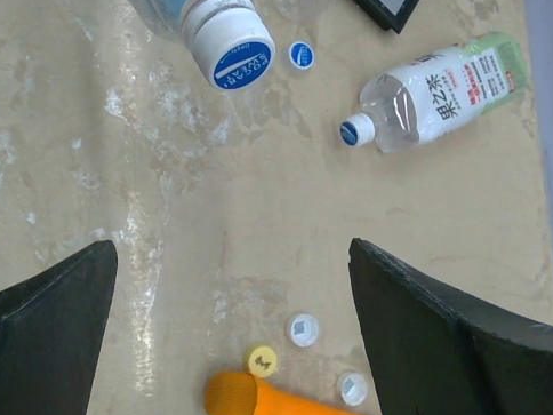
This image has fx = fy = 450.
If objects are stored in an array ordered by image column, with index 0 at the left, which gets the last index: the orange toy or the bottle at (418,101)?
The bottle.
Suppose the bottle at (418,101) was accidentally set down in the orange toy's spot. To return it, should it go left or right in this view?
Right.
